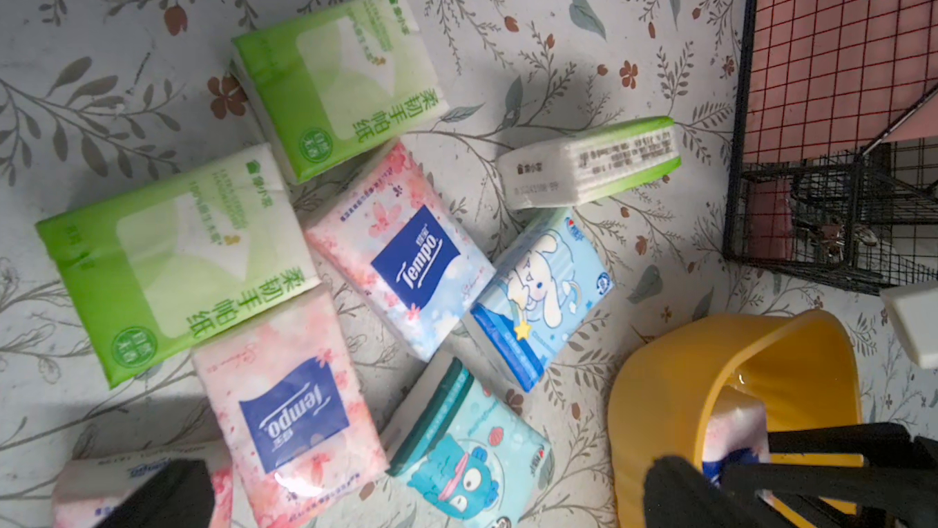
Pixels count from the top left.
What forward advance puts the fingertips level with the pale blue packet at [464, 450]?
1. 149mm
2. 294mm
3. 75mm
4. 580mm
3. 75mm
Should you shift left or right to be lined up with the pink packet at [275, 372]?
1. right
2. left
2. left
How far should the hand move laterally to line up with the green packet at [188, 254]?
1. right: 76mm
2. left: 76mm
2. left: 76mm
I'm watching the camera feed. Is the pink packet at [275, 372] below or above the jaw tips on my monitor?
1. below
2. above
2. above
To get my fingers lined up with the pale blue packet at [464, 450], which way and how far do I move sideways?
Right: 20mm
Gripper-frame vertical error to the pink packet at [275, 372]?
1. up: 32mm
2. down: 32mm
2. down: 32mm
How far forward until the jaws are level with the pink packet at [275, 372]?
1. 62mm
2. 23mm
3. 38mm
1. 62mm
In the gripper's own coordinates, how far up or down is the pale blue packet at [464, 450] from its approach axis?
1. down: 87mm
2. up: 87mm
1. down: 87mm
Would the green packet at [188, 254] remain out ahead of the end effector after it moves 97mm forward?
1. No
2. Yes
1. No
